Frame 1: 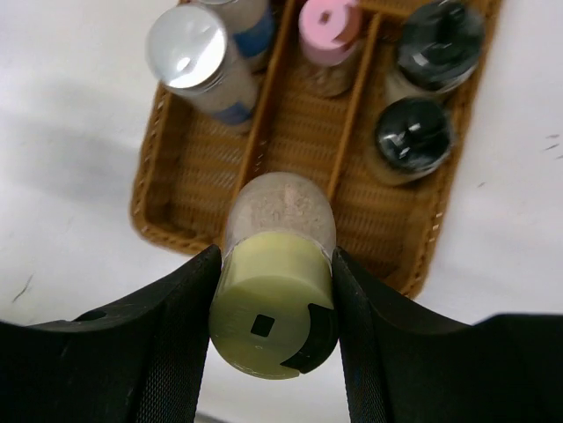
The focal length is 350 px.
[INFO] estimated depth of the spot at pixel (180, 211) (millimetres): 388
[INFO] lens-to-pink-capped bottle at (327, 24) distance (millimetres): 267
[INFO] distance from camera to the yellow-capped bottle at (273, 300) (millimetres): 111
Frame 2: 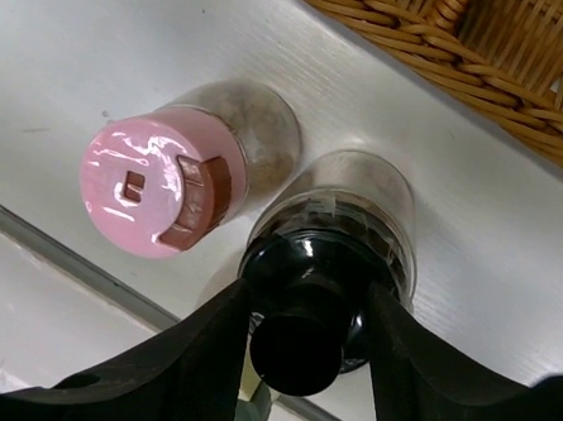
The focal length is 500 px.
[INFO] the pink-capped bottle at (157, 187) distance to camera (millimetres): 161
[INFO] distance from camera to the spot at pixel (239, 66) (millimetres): 250
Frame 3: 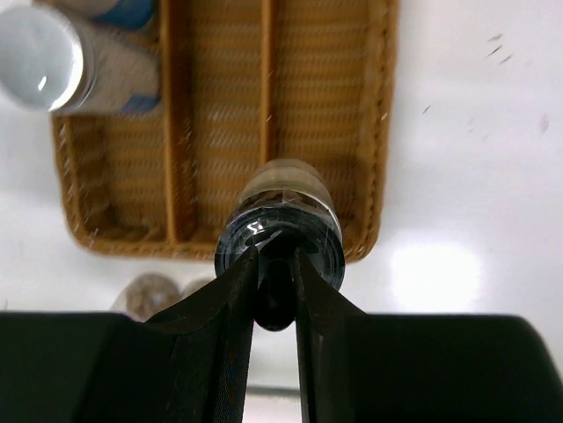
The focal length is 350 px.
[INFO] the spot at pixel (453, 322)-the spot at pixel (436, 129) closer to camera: spot at pixel (453, 322)
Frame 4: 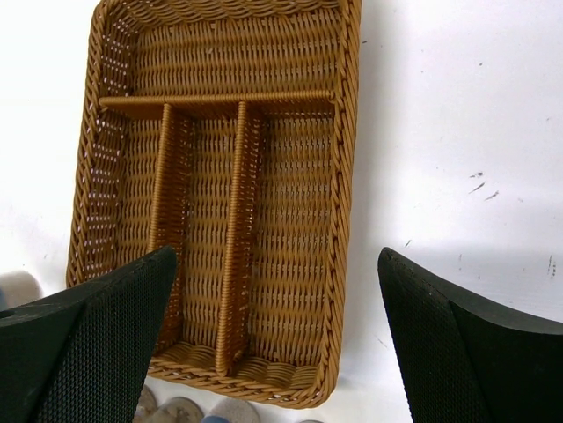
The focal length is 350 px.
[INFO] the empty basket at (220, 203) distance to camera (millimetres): 375
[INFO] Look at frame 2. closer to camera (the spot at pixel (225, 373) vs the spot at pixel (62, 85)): spot at pixel (225, 373)
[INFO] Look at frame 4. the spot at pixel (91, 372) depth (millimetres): 87
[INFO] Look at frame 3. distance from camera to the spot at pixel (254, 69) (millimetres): 332
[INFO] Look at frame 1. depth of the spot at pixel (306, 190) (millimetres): 156
